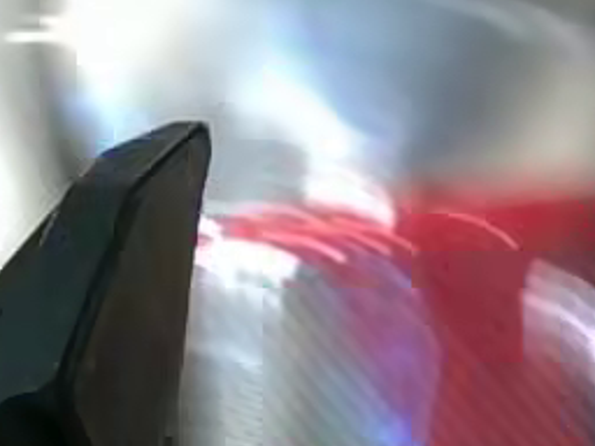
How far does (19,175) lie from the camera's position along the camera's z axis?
375 mm

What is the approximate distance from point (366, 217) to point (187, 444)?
90 mm

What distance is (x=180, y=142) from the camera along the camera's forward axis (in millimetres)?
125

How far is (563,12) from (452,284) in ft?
0.283

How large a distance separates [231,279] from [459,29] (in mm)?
108

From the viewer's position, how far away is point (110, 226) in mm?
104

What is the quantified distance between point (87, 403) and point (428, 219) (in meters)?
0.187

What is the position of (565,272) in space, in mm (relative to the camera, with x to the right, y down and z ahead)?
(71, 13, 240)

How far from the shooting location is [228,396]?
0.962 feet

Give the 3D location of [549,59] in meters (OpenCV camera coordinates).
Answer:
(0.074, -0.048, 0.259)

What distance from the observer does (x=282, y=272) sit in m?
0.292

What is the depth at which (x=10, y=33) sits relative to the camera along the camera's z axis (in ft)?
1.326

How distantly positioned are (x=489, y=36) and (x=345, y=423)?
12.2 cm

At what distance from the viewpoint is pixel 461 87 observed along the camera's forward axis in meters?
0.273

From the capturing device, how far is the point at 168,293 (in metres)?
0.117

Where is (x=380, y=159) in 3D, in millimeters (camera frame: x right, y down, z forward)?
(26, -20, 282)

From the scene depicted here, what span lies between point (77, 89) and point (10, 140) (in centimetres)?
3.8

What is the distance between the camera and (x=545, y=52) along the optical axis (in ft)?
0.854
